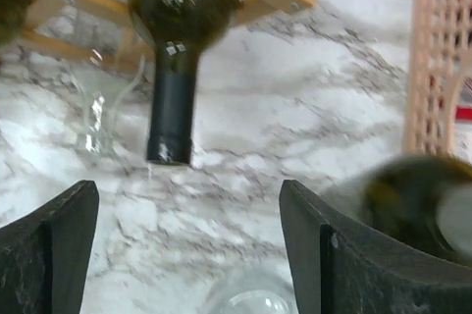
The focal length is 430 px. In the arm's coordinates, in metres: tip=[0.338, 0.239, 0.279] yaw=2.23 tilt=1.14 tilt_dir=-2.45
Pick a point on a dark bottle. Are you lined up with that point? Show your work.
Dark bottle: at (427, 198)
Spot straight below the gripper: (220, 227)
Offset right in the image ≈ 0.101 m
Offset up in the image ≈ 0.001 m
Image right, in the arm's axes = (cos(yaw), sin(yaw)) = (cos(2.23), sin(2.23)) = (-0.612, 0.790)
Image up, in the arm's axes = (-sin(yaw), cos(yaw)) = (-0.790, -0.612)
Move = offset right × image right + offset up × image up = 0.101 × (-0.612, 0.790) + 0.001 × (-0.790, -0.612) = (-0.063, 0.079) m
Target = tip + move = (0.338, 0.239) + (-0.063, 0.079) = (0.275, 0.318) m
Distance to move = √((-0.063)² + 0.079²) = 0.101 m
Lined up (within 0.02 m)? 0.101 ≥ 0.02, so no
